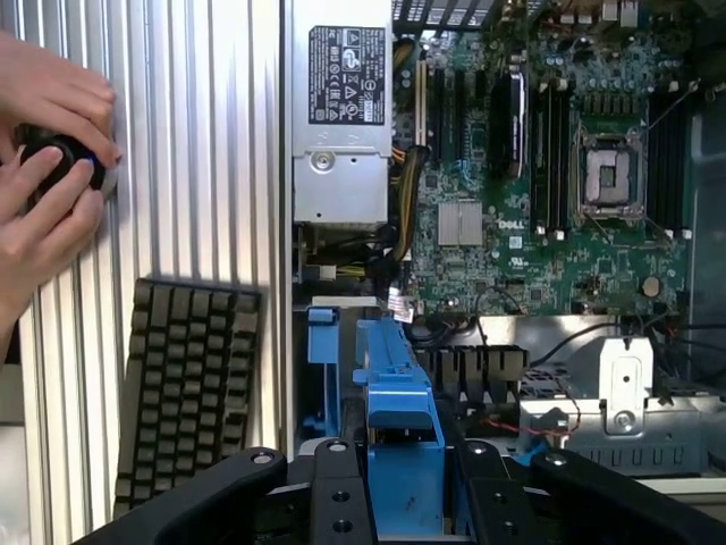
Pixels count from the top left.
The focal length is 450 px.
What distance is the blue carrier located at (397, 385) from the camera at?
Depth: 13.2cm.
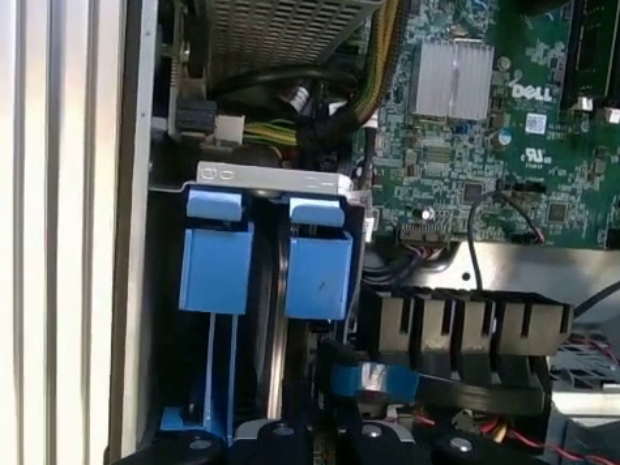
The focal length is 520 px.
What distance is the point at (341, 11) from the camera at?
Depth: 16.2cm.
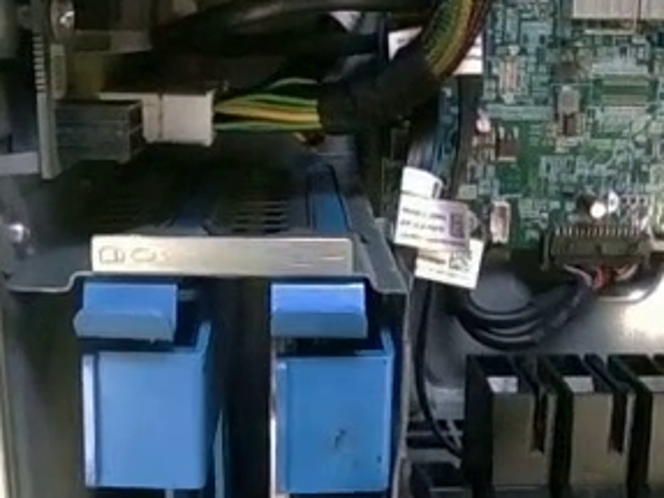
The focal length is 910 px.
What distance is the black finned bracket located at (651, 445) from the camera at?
Depth: 23.5cm.
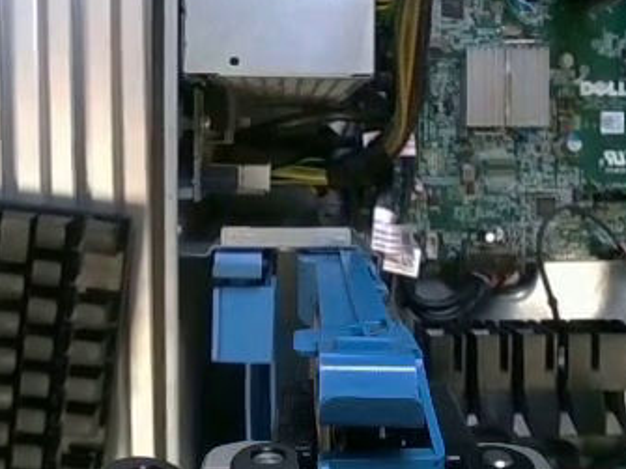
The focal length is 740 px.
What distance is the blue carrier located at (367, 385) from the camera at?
Depth: 12.4cm.
